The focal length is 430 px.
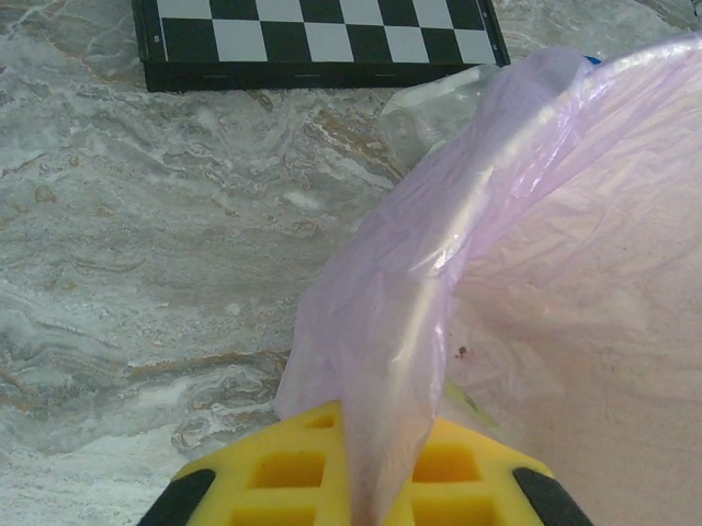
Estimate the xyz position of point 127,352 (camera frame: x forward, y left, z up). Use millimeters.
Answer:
(322, 172, -67)

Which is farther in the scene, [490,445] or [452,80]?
[452,80]

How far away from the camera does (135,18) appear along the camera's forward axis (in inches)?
13.35

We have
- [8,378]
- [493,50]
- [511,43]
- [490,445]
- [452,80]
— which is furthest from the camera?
[511,43]

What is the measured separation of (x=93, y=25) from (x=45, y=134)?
109mm

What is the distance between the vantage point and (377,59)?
0.402 meters

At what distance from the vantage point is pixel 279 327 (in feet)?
1.184

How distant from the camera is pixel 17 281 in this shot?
0.310 meters

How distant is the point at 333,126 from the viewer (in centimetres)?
41.8

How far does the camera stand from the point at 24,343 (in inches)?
11.95

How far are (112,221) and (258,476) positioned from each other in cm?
33.2

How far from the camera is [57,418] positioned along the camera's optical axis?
30.0 cm

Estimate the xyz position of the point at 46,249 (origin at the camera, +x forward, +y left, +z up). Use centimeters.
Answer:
(32.0, 23.3, 1.1)

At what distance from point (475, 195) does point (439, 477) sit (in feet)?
0.164

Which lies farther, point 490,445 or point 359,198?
point 359,198

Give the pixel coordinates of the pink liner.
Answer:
[439,275]

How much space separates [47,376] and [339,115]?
0.327m

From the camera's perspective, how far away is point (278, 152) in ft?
1.294
